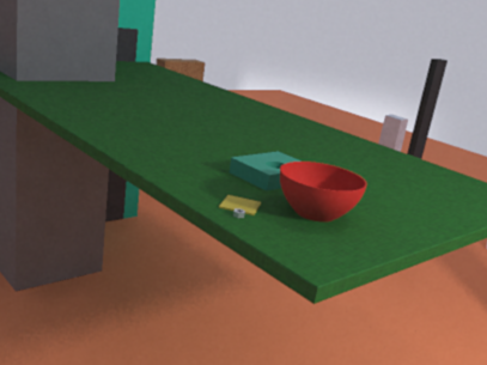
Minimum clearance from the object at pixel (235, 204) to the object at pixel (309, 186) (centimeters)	4.9 centimeters
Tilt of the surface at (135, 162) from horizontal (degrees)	0°
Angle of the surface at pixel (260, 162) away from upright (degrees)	89°
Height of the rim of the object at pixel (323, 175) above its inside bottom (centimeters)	7.4 centimeters
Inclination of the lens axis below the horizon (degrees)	19°
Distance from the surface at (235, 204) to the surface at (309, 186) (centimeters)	15.6 centimeters
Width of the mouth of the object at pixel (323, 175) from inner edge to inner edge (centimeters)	15.9 centimeters
